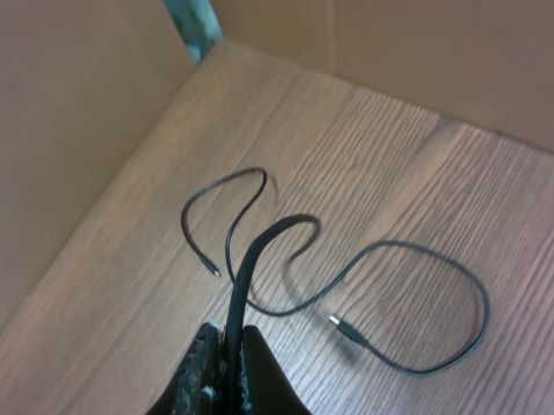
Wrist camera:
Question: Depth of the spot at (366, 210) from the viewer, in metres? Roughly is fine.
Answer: About 0.49 m.

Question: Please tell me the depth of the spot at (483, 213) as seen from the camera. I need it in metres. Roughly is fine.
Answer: About 0.46 m.

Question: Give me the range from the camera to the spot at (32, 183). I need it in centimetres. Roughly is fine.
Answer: About 46 cm.

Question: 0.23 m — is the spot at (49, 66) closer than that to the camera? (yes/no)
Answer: No.

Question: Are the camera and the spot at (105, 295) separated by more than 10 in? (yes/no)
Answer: Yes.

